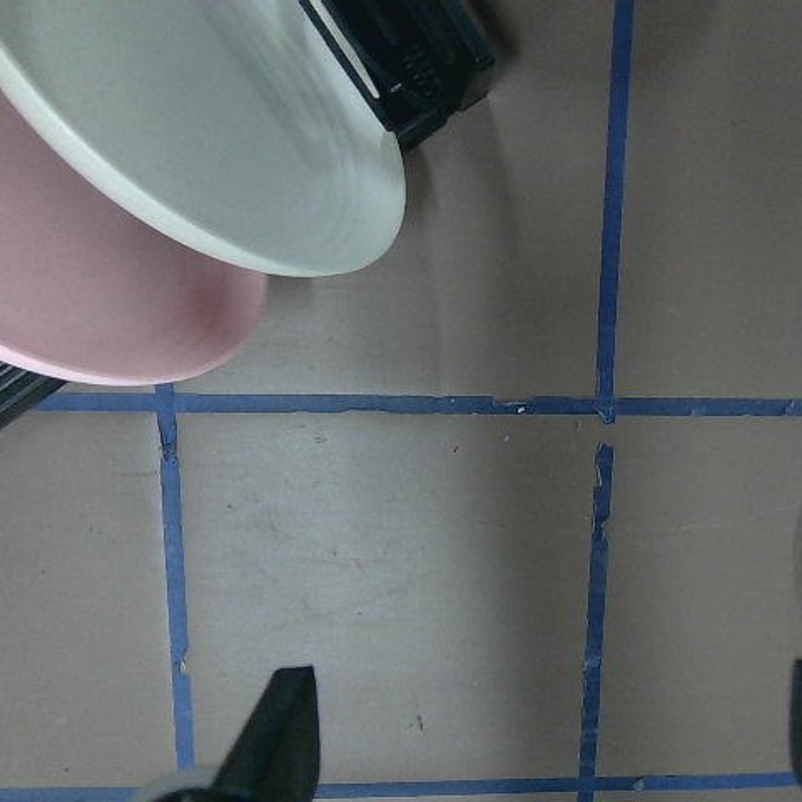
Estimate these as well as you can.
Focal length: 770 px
<question>Approach-axis distance from fingertips to the plate located at (209,116), please. Give it in meters. No need to be exact. Tell me briefly.</question>
<answer>Close to 0.16 meters.</answer>
<question>How far should the fingers shift up or down, in the wrist frame, to be in line with the plate located at (209,116), in meters? No need to be exact. Answer in a sentence.</question>
<answer>It's 0.15 meters up.</answer>
<question>The plate located at (209,116) — left of the gripper or not? Return a boolean.</question>
<answer>true</answer>
